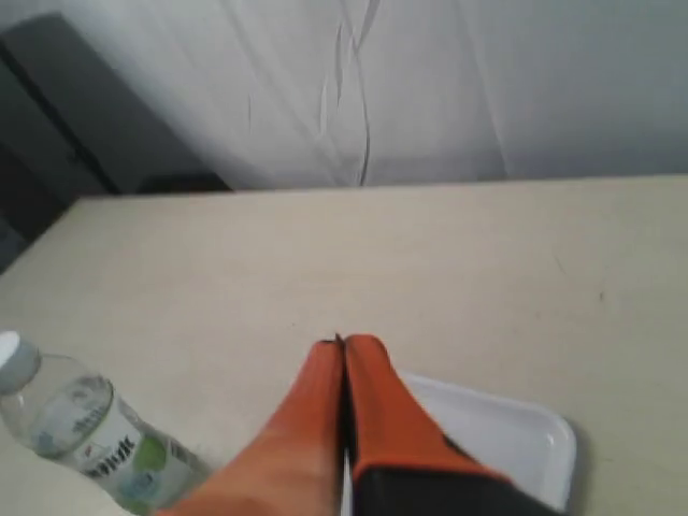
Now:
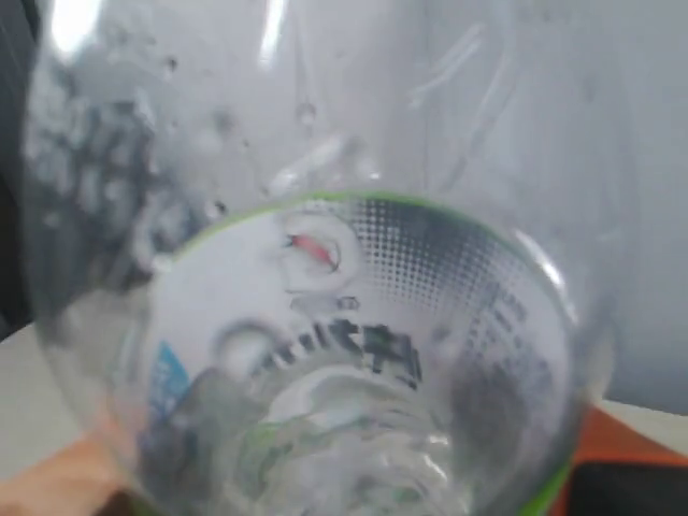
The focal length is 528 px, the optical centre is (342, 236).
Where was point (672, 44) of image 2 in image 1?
out of view
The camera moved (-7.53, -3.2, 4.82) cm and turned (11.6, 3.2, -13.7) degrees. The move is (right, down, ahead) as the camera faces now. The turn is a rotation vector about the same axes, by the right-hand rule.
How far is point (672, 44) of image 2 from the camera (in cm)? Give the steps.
In image 1: out of view, so can't triangulate
Estimated depth ≈ 48.9 cm
